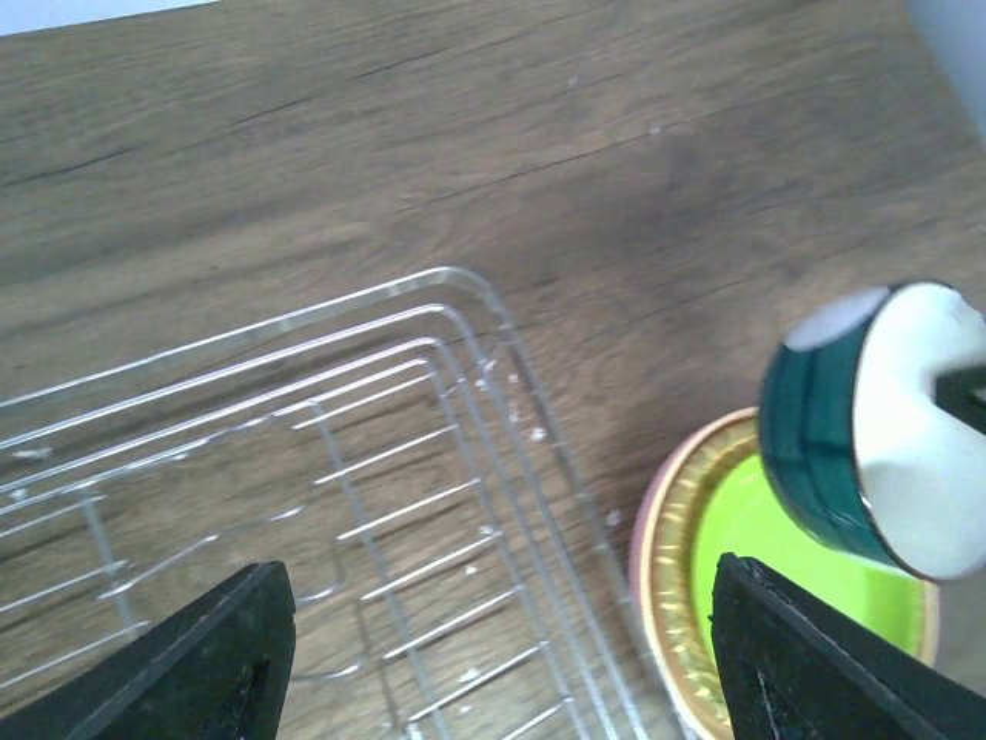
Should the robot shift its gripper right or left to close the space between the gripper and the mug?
Right

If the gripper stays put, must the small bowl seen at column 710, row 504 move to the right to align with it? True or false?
False

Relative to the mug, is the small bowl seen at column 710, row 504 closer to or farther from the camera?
Farther

